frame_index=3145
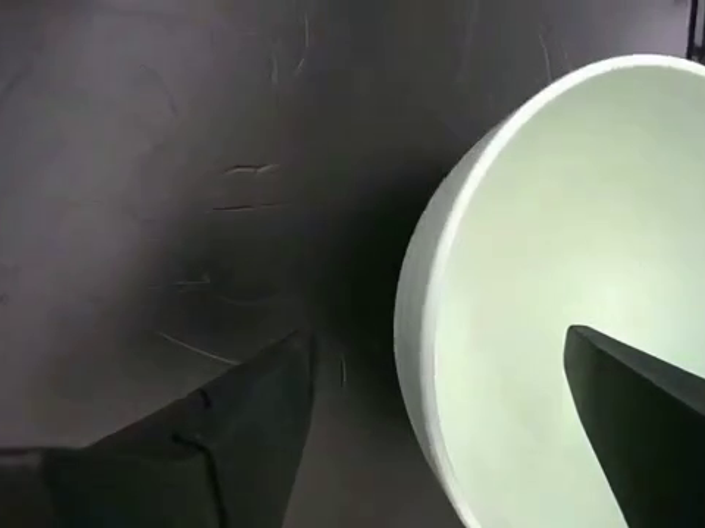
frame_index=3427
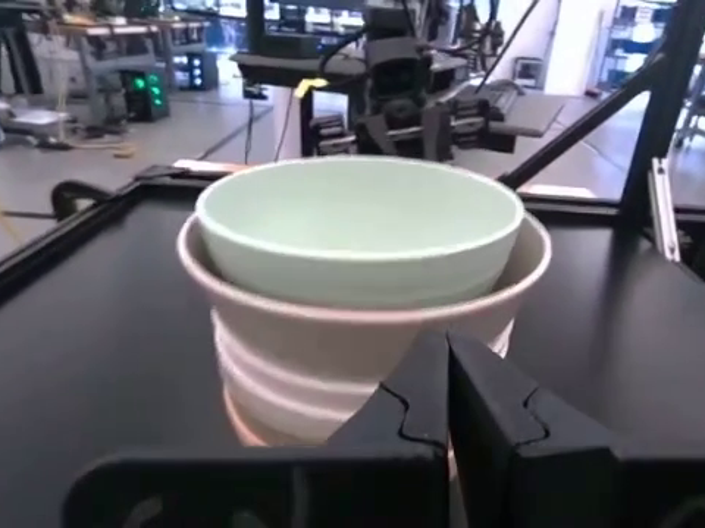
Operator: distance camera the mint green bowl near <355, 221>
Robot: Approximately 29.1 cm.
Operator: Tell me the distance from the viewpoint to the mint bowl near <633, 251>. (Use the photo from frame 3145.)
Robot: Approximately 16.5 cm.
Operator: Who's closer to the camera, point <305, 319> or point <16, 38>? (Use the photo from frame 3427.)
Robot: Point <305, 319>.
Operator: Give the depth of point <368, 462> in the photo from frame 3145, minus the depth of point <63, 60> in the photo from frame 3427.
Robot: -438.3 cm.
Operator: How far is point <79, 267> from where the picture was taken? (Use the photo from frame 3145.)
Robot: Approximately 15.7 cm.
